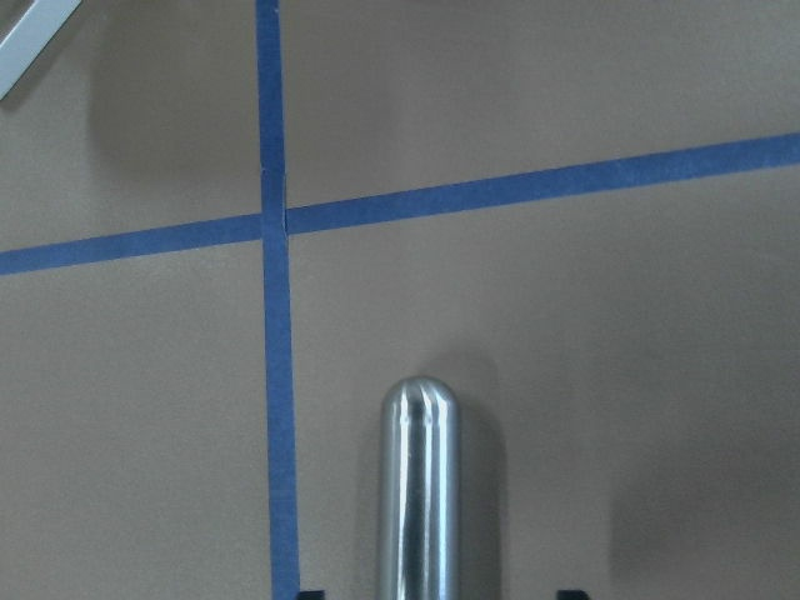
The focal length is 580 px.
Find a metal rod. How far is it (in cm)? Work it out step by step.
Location: (418, 559)
Edges: (383, 488), (458, 488)
Apparent size = 458 - 383 = 75 px
Actual size ~ 2.2 cm
Depth = focal length * actual size / apparent size = 580 * 2.2 / 75 = 17.0 cm
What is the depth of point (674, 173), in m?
0.178
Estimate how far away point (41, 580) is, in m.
0.210
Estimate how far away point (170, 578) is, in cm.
19.8
